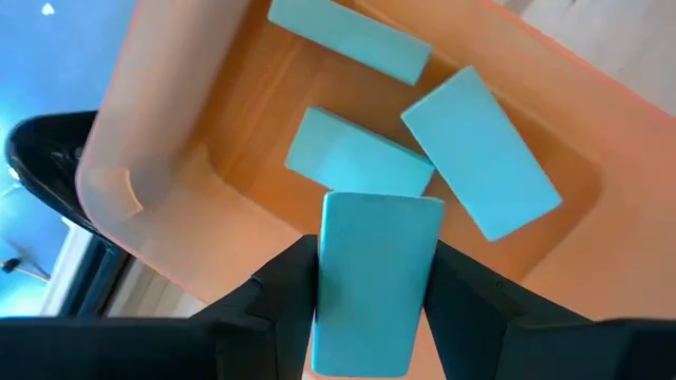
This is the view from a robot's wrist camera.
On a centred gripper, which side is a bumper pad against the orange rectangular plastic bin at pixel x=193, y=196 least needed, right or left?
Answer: right
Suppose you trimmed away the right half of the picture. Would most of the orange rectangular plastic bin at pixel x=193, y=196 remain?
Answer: yes
